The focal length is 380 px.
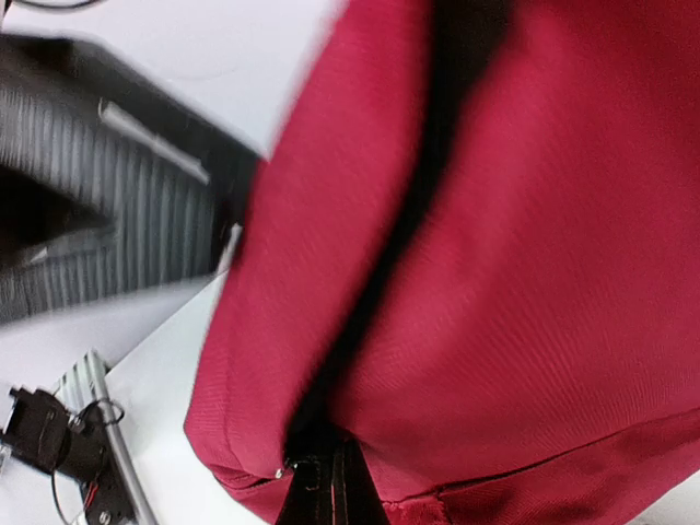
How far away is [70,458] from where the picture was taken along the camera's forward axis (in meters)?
0.311

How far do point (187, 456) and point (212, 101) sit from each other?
46.3 cm

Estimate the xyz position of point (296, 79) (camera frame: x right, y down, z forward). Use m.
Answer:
(-0.072, -0.292, 0.549)

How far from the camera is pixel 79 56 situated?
75 millimetres

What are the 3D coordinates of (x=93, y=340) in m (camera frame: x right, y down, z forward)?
(-0.391, 0.122, 0.497)

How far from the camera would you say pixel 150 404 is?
16.97 inches

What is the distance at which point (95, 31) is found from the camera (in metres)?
0.338

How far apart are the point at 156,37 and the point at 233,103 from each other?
0.151 meters

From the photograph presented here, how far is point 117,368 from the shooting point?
0.500m

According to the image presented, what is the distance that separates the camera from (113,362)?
526 millimetres

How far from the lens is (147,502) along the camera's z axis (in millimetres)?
328

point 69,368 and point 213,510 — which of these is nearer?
point 213,510

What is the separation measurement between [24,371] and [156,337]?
24.4cm

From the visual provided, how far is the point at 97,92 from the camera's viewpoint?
0.080 metres

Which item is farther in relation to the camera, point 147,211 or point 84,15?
point 84,15

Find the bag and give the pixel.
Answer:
[525,275]

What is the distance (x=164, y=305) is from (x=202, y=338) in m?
0.115
